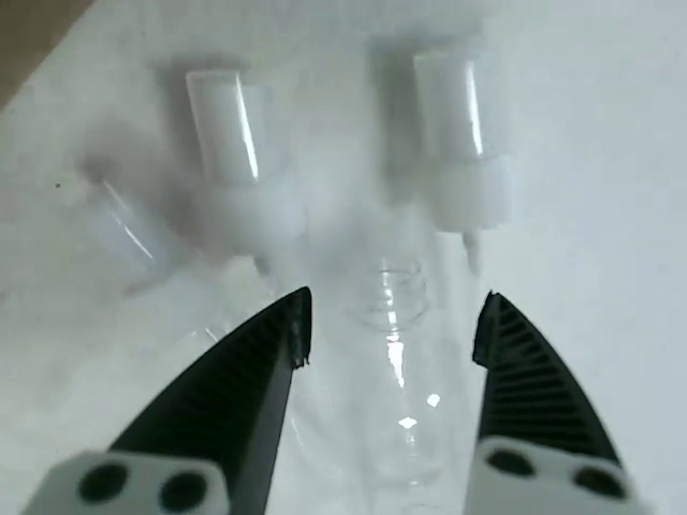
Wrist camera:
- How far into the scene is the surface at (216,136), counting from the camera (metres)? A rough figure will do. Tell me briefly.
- The surface at (216,136) sits about 0.12 meters away.
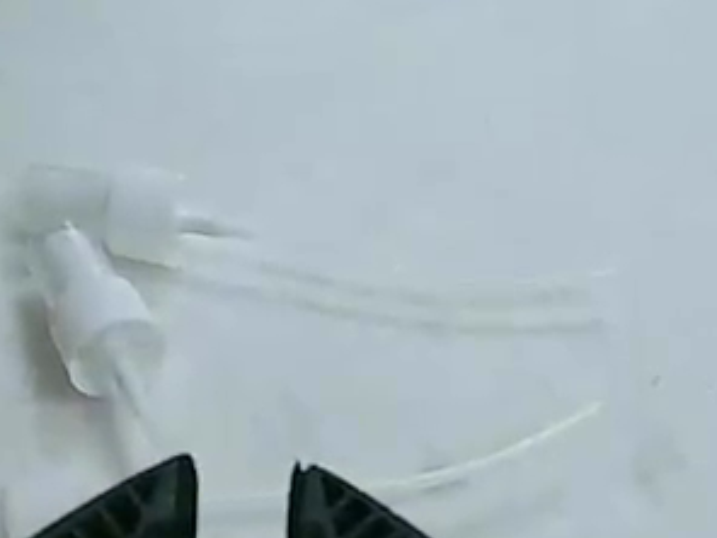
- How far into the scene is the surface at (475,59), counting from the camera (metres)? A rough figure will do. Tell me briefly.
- The surface at (475,59) sits about 0.34 meters away.
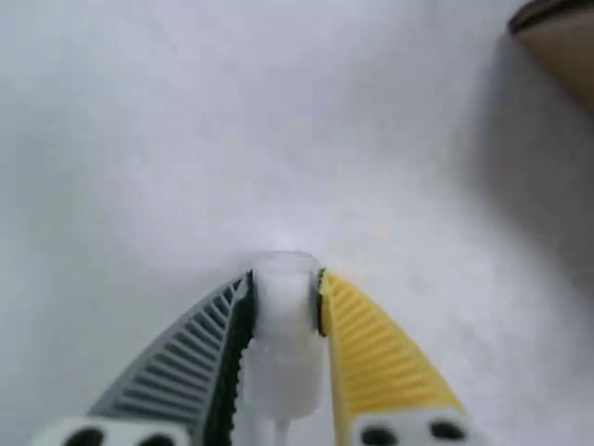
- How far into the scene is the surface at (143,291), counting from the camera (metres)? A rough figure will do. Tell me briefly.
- The surface at (143,291) sits about 0.16 meters away.
